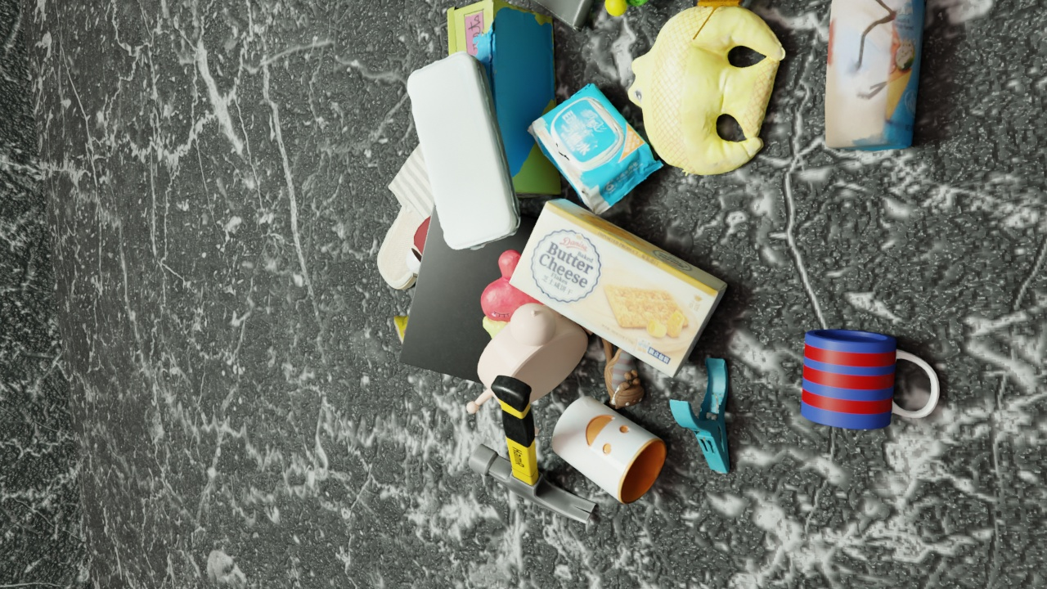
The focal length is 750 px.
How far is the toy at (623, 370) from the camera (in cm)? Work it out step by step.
Endpoints: (603, 339), (619, 408)
Real size ≈ 8.2 cm
Size in the image = √((619 − 603)² + (408 − 339)²) = 71 px
Distance = focal length × real size / size in the image = 750 × 8.2 / 71 = 86.6 cm
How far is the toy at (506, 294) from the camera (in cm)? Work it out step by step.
Endpoints: (513, 249), (492, 337)
Real size ≈ 10.9 cm
Size in the image = √((513 − 492)² + (337 − 249)²) = 90 px
Distance = focal length × real size / size in the image = 750 × 10.9 / 90 = 90.8 cm
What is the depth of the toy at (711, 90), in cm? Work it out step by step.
Endpoints: (705, 6), (705, 175)
Real size ≈ 17.1 cm
Size in the image = 175 − 6 = 169 px
Distance = focal length × real size / size in the image = 750 × 17.1 / 169 = 75.9 cm
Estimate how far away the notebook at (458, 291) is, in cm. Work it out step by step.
Endpoints: (517, 230), (479, 382)
Real size ≈ 19.8 cm
Size in the image = √((517 − 479)² + (382 − 230)²) = 157 px
Distance = focal length × real size / size in the image = 750 × 19.8 / 157 = 94.6 cm
